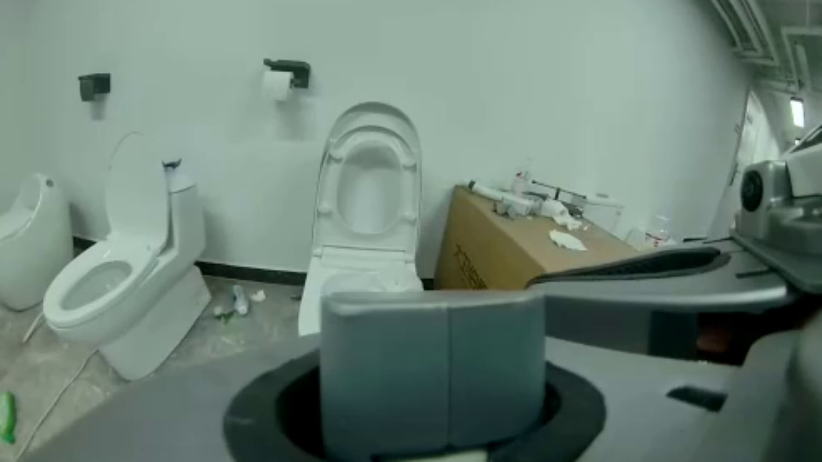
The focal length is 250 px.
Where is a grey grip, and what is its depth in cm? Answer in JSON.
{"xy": [442, 371], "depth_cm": 6.1}
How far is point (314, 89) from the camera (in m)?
0.986
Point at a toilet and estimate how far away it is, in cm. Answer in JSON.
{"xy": [367, 194], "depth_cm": 92.0}
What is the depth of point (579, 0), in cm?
94.8
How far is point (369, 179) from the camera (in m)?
0.915
